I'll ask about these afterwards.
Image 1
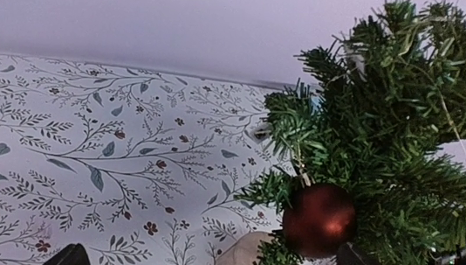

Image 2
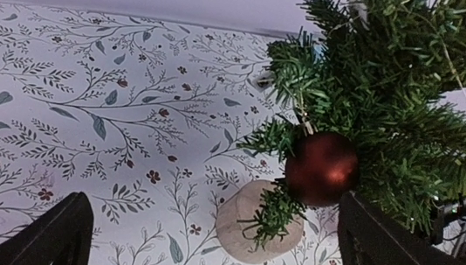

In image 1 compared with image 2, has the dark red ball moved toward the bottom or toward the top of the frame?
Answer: toward the bottom
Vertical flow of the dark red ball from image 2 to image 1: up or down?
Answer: down
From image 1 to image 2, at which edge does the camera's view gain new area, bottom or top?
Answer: bottom
